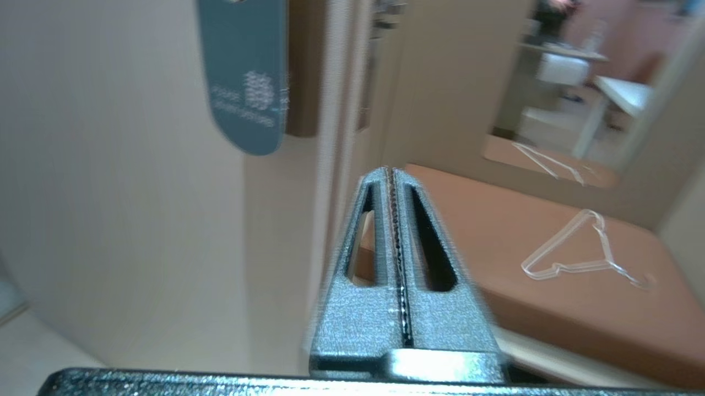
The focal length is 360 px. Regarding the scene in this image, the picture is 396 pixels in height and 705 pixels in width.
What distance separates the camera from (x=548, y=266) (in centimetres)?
74.2

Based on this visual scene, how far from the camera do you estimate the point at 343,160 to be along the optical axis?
0.35 meters

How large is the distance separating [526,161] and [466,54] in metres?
0.35

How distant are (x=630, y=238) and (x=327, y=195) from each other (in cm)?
87.9

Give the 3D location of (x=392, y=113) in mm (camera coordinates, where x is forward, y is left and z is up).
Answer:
(1048, -117, 247)

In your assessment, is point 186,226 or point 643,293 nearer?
point 186,226

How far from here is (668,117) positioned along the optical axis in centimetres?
81.4

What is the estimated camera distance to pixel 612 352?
2.085 ft

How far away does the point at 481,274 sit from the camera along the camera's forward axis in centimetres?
70.2

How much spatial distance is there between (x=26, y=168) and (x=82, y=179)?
17.9 cm

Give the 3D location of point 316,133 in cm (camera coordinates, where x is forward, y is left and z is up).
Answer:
(33.0, 3.3, 5.9)

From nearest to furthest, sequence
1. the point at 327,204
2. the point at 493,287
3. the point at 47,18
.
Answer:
1. the point at 327,204
2. the point at 47,18
3. the point at 493,287

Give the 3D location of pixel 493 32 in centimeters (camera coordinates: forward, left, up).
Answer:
(84.3, -33.5, 39.2)

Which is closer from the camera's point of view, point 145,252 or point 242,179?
point 242,179

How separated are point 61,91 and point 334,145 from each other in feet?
1.41

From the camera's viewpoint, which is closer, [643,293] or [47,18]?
[47,18]

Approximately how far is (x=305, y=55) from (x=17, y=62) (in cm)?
49.8

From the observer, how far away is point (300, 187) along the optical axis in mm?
375

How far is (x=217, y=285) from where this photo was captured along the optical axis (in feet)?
1.77

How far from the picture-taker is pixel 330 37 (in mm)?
282

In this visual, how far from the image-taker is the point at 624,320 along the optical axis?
25.23 inches

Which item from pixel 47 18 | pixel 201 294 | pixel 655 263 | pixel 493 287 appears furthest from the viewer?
pixel 655 263

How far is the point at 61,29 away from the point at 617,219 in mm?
1200
